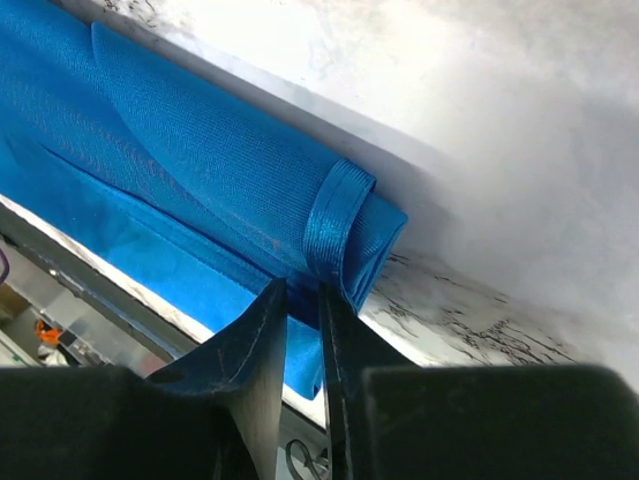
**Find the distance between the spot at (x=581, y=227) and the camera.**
8.4 centimetres

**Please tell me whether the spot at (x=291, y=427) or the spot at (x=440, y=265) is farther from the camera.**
the spot at (x=291, y=427)

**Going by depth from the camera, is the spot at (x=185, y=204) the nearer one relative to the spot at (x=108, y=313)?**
yes

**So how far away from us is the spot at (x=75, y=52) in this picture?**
12.6 centimetres

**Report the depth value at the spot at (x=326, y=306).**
11.7 centimetres

